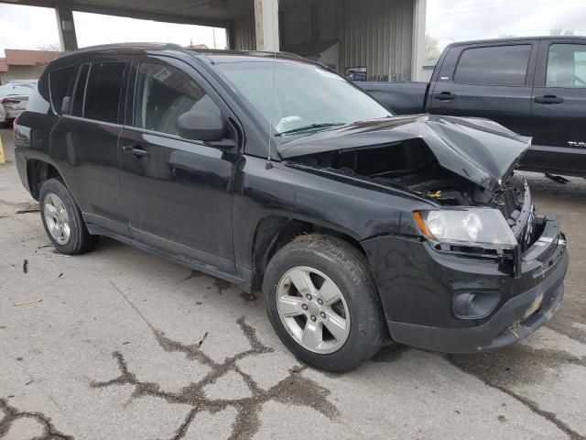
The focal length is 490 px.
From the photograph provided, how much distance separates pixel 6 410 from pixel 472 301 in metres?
2.38

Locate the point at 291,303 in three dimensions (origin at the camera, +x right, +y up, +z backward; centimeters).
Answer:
(-1, -48, -278)

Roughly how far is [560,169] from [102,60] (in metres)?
5.09

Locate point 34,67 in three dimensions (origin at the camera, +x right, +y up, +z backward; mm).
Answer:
(-23010, 13561, -43219)

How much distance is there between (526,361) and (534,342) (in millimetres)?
273

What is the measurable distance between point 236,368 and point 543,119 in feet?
15.9

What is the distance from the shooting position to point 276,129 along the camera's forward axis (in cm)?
299

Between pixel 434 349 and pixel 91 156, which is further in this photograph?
pixel 91 156

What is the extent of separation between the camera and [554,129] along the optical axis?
569 centimetres

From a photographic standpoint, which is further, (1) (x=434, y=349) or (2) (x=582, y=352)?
(2) (x=582, y=352)

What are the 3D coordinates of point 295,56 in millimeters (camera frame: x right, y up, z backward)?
(19, 1351, -4016)

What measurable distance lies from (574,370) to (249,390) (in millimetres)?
1840

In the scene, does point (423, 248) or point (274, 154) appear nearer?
point (423, 248)

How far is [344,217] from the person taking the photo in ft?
8.07

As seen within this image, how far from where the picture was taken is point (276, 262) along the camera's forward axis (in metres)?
2.80

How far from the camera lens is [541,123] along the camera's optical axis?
575 cm

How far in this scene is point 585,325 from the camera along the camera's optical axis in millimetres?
3260

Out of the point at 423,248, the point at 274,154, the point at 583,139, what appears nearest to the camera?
the point at 423,248

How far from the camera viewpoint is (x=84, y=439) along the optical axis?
226 cm

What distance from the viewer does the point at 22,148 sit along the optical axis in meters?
4.80

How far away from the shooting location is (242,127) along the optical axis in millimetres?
2930

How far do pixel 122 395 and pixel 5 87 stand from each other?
17.0m

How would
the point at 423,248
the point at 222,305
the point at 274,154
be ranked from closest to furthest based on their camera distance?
the point at 423,248 < the point at 274,154 < the point at 222,305
